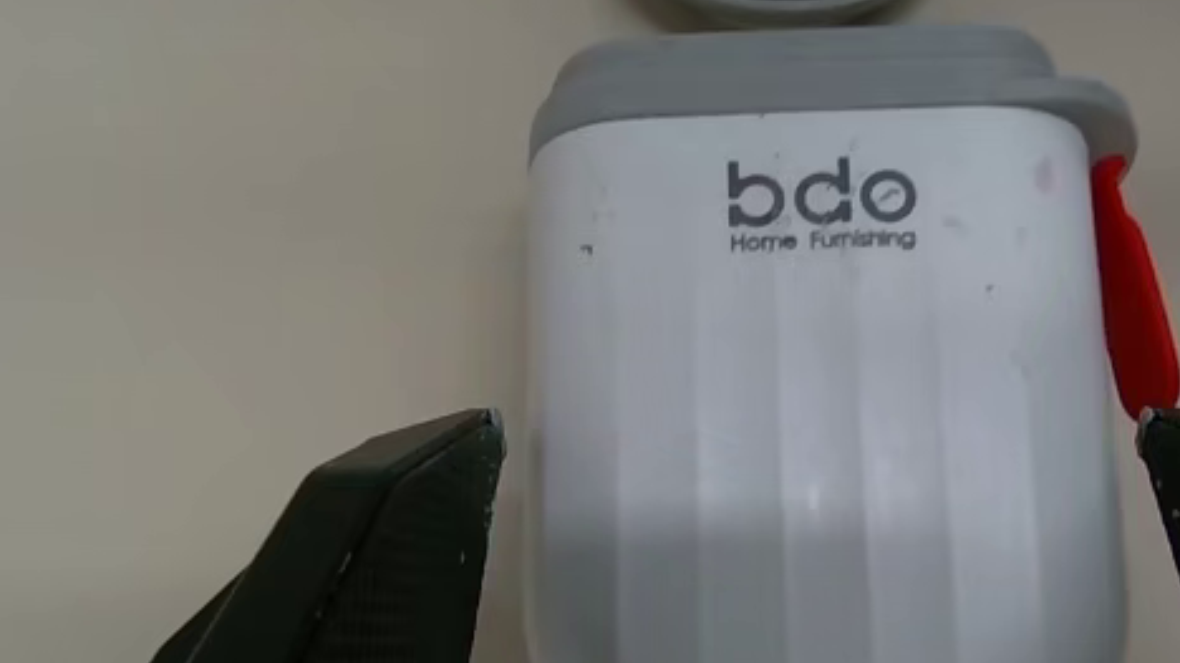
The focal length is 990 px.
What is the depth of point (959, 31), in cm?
10.8
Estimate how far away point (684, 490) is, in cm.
9.5
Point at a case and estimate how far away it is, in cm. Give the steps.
Location: (820, 518)
Edges: (525, 428), (1113, 428)
Span in pixels = 1113 - 525 = 588 px
True span ≈ 6.0 cm
Depth = focal length * true span / span in pixels = 990 * 6.0 / 588 = 10.1 cm
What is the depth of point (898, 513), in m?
0.09
